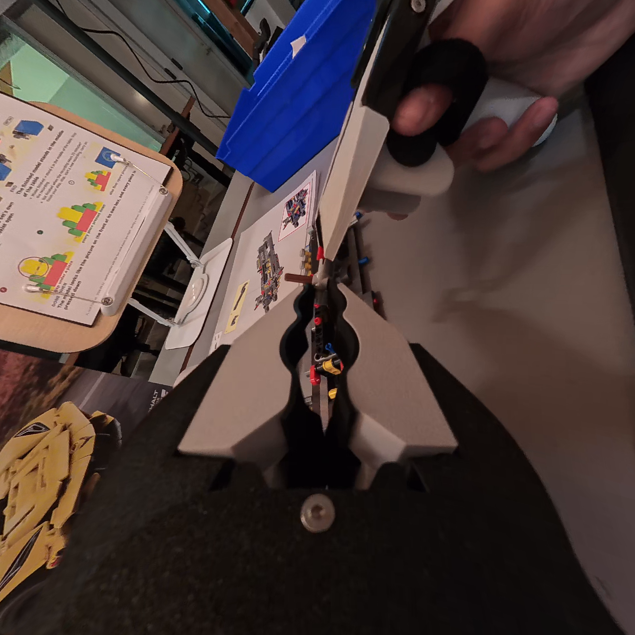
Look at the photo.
Q1. State how much farther from the camera the spot at pixel x=251, y=192 is than the small grey connector located at x=318, y=282. Reply in plain English.
A1. Along the optical axis, the spot at pixel x=251, y=192 lies beyond the small grey connector located at x=318, y=282 by 44.8 centimetres.

Q2. Quick one: how much further out is the spot at pixel x=299, y=220 than the spot at pixel x=510, y=43? Reply in plain English.
A2. In this image, the spot at pixel x=299, y=220 is behind the spot at pixel x=510, y=43 by roughly 24.5 centimetres.

Q3. is the camera less than 50 centimetres away from the spot at pixel x=22, y=352
A3. No.

Q4. Quick sanity check: the spot at pixel x=607, y=59 more than 8 centimetres out from the camera?
A4. Yes.

